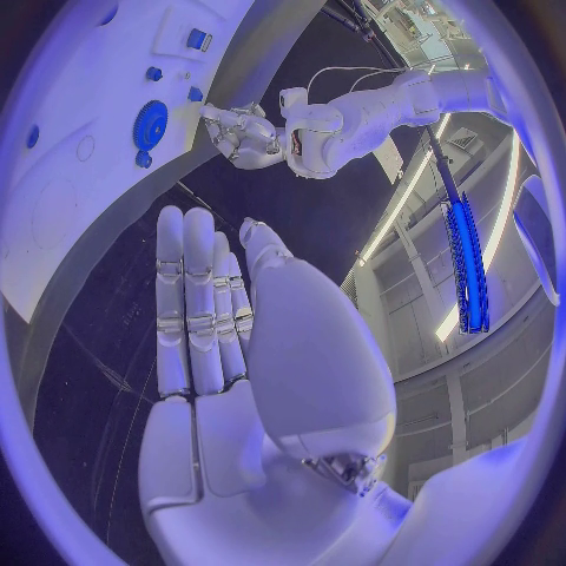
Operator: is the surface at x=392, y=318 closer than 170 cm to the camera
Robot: no
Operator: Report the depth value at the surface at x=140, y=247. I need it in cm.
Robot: Roughly 59.9 cm.
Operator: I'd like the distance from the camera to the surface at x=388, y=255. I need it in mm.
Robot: About 2546 mm.
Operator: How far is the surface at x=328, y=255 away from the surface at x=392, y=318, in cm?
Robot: Straight line: 219.4 cm.
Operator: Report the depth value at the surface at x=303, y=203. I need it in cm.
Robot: Approximately 98.4 cm.
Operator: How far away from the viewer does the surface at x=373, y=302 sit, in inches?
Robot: 91.0 in, roughly.
